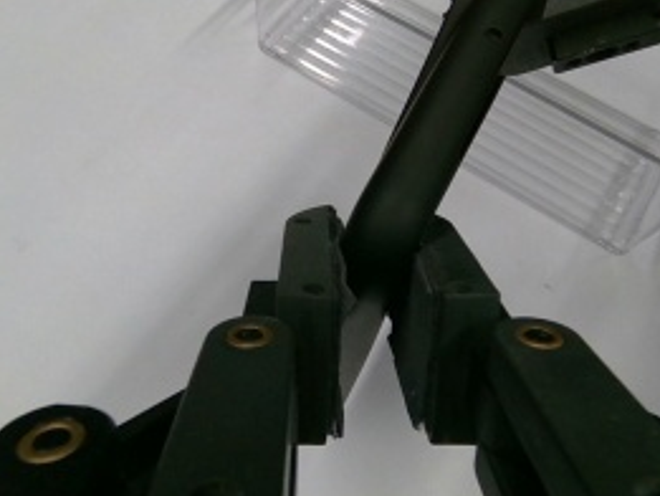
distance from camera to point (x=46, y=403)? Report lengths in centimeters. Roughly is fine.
The camera is 25 cm from point (x=46, y=403).

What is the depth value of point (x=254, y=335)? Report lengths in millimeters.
About 75 mm from the camera.

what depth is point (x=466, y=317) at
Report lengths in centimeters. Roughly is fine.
The depth is 8 cm.

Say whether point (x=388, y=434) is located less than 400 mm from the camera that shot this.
Yes

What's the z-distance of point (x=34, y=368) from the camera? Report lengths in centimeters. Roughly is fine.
Its depth is about 26 cm.

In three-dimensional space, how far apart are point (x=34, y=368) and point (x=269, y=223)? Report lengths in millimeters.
Just about 133 mm.

